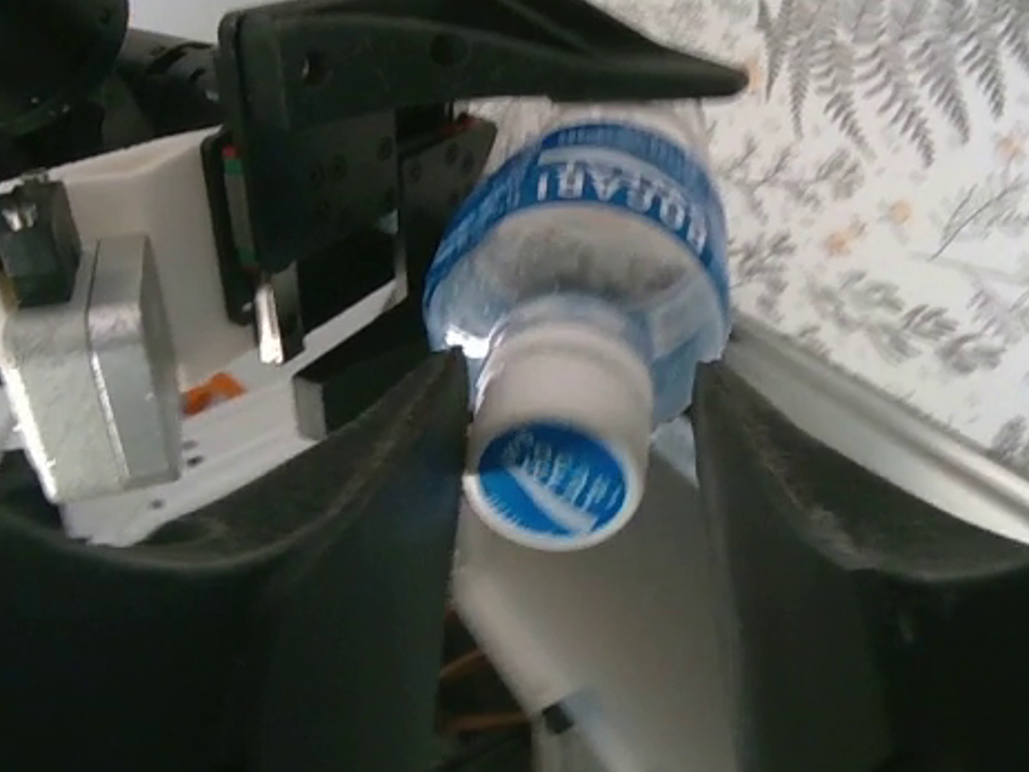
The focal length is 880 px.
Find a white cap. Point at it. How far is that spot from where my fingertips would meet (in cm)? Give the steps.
Where the fingertips would meet: pixel (580, 371), depth ≈ 14.9 cm
White cap: pixel (558, 441), depth ≈ 13.6 cm
Forward = object depth − fingertip depth = 13.6 − 14.9 = -1.3 cm
Right of the fingertips ≈ -0.3 cm
Down from the fingertips ≈ 0.9 cm
Straight-line distance = √(forward² + right² + down²) = √((-1.3)² + (-0.3)² + 0.9²) = 1.6 cm
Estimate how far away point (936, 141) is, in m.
0.356
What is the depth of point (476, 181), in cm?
27.4
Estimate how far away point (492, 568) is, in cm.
94.2
